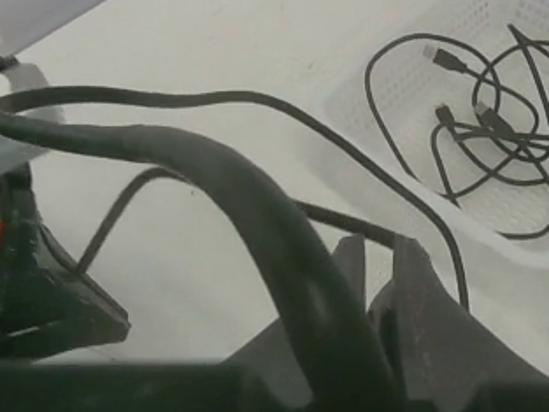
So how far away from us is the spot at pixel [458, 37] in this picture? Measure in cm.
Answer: 72.7cm
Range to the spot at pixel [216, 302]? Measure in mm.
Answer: 623mm
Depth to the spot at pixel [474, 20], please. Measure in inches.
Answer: 28.9in
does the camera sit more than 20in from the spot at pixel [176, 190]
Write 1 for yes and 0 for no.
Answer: 1
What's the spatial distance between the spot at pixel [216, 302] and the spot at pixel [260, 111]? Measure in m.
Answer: 0.225m
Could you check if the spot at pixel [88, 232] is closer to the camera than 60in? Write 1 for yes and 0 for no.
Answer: 1
